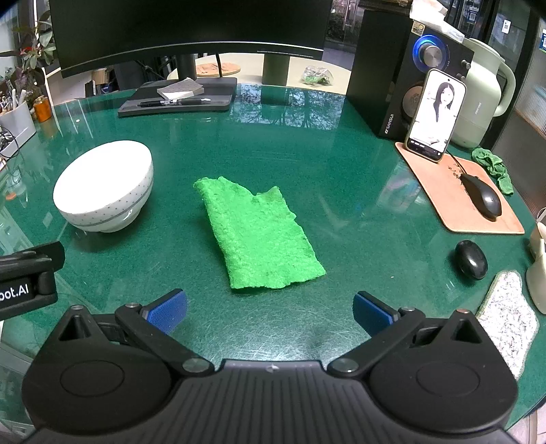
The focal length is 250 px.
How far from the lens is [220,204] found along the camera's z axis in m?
0.199

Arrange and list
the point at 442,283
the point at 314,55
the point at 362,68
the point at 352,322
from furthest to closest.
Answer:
the point at 362,68 > the point at 314,55 > the point at 442,283 > the point at 352,322

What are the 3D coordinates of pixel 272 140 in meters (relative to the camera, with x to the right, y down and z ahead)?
(0.002, -0.130, 0.344)

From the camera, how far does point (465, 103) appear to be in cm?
34.3

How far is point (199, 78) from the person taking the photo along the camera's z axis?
465 millimetres

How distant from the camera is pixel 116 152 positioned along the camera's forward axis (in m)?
0.213

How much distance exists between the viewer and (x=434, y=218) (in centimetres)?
27.7

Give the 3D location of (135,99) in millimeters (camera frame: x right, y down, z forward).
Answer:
(-266, -261, 399)

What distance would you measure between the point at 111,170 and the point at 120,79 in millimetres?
1963

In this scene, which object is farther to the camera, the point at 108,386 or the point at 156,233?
the point at 156,233

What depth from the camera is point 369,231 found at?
250 mm

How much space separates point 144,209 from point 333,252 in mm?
195

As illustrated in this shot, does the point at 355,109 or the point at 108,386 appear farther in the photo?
the point at 355,109

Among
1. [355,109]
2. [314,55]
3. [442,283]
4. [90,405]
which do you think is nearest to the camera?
[90,405]

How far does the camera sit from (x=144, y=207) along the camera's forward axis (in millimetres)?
244

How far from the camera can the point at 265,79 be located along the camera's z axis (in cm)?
62.1

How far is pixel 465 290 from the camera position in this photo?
21.0 cm

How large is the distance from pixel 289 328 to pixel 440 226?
0.232 m

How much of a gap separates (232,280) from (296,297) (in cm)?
5.3

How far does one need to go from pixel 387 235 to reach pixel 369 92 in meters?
0.307

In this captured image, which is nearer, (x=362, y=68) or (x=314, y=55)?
(x=314, y=55)

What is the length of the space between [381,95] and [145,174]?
38.4 centimetres

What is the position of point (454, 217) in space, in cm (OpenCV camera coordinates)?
(24.9, -1.9, 27.8)
